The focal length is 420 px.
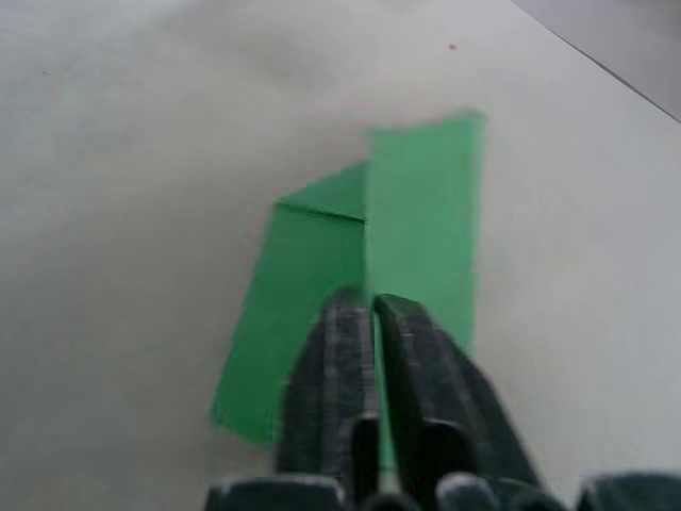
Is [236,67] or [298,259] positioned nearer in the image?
[298,259]

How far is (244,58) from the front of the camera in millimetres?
167

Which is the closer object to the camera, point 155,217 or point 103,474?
point 103,474

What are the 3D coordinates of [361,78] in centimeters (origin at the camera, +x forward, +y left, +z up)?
(17.3, -0.9, 7.3)

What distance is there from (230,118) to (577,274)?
5.34 inches

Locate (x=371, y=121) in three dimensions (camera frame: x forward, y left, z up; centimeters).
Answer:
(16.2, -1.2, 5.1)

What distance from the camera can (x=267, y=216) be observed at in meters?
0.135

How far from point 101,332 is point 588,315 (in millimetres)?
150

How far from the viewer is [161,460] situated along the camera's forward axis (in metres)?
0.102

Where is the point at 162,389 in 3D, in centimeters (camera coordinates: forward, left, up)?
(10.9, 4.7, -3.6)

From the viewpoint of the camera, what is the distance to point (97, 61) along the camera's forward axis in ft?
0.509

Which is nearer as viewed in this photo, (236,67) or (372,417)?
(372,417)

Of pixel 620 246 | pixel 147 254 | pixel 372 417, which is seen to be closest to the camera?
pixel 372 417

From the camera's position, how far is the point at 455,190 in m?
0.146

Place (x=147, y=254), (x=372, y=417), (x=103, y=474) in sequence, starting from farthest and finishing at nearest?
1. (x=147, y=254)
2. (x=103, y=474)
3. (x=372, y=417)

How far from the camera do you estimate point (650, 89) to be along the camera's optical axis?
213 mm

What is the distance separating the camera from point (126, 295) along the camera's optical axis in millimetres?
118

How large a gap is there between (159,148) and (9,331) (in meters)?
0.070

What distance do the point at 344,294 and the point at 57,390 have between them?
7.8 centimetres

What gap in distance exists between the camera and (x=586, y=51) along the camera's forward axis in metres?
0.220

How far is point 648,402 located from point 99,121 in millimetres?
202

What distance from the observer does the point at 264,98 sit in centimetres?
15.8

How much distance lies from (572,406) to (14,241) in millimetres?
171
